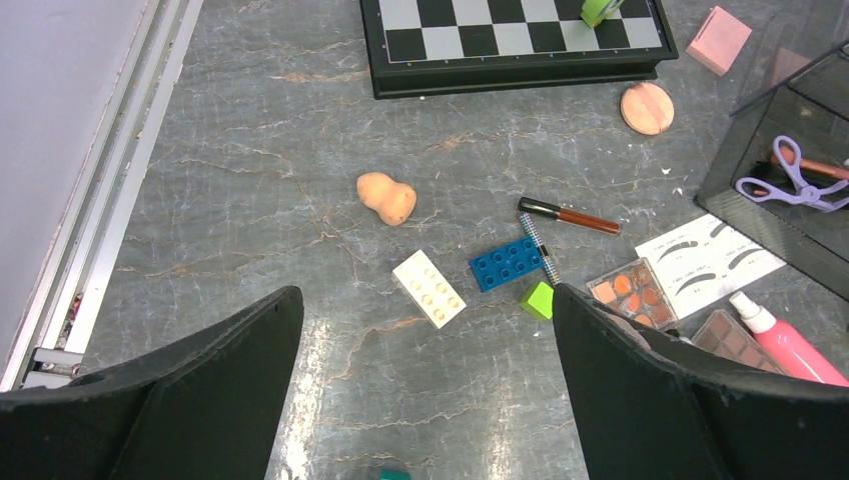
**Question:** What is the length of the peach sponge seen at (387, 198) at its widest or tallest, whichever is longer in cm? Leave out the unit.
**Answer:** 5.5

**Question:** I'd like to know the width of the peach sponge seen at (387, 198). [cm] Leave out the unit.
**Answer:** 3.2

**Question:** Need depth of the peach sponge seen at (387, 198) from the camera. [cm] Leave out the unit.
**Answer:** 37.0

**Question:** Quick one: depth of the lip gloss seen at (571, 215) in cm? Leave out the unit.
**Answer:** 41.4

